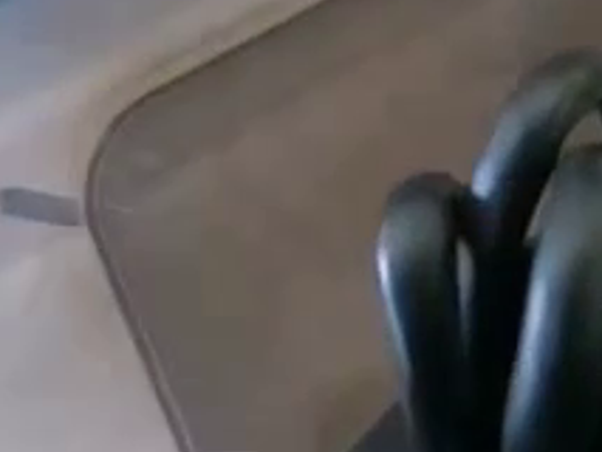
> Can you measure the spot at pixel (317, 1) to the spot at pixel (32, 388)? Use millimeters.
Around 94 millimeters.
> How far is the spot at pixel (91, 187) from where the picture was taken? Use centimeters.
Around 19.4 centimeters.
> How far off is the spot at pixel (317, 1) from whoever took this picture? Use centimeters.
Around 18.3 centimeters.
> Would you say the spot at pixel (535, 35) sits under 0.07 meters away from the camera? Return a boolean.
False
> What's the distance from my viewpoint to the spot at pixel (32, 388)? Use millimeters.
Around 188 millimeters.
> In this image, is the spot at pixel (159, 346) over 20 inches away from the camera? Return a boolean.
False
